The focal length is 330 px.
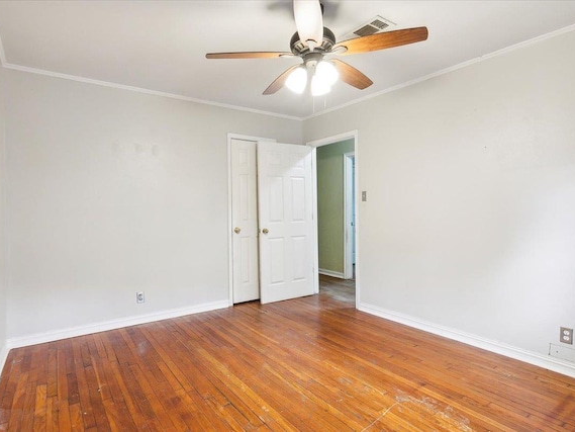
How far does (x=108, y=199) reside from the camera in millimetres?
3359

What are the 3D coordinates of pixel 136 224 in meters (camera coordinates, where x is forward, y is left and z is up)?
(3.52, 1.61, -0.09)

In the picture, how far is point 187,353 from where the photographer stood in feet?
9.24

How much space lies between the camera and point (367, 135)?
154 inches

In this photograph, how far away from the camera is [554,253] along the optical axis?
2.53 meters

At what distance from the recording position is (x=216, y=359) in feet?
8.87

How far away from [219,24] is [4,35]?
5.30ft

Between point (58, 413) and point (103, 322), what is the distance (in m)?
1.41

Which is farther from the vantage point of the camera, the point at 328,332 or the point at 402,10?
the point at 328,332

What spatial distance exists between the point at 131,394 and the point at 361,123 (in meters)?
3.46

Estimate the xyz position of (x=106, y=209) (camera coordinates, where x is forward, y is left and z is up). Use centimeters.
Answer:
(335, 184, 6)

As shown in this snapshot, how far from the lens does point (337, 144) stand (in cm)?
580

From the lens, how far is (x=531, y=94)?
2.64 metres

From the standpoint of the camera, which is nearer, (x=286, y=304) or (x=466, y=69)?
(x=466, y=69)

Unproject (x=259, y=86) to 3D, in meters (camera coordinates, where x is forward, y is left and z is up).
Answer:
(3.49, 0.30, 1.36)

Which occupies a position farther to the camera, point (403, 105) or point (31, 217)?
point (403, 105)

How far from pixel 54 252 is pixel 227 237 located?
180cm

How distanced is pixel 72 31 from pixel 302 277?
3585 mm

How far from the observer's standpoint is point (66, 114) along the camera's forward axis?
3145 millimetres

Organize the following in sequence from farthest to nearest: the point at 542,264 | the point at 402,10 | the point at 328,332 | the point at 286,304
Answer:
1. the point at 286,304
2. the point at 328,332
3. the point at 542,264
4. the point at 402,10

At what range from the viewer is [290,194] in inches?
178

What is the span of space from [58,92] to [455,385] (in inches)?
163

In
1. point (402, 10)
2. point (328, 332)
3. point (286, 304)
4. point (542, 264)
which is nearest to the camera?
point (402, 10)
